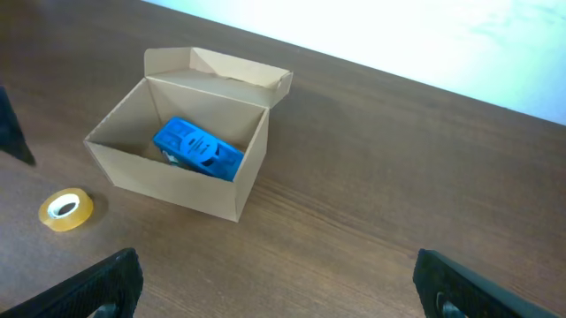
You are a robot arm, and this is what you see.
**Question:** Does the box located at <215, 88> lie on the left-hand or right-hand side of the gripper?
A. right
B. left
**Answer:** B

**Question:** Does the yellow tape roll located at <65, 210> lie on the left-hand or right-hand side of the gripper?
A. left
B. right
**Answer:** A

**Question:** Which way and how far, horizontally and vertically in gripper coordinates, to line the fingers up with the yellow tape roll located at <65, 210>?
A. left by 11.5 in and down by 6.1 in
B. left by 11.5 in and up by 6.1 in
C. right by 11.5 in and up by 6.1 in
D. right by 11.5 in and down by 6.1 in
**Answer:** A

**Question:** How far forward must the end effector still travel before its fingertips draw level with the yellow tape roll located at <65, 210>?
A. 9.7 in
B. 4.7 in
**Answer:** A

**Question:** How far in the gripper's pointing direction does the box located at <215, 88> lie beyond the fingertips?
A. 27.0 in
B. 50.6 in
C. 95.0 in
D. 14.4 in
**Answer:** D

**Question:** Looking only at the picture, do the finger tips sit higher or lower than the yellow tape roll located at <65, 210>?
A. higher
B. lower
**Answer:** B

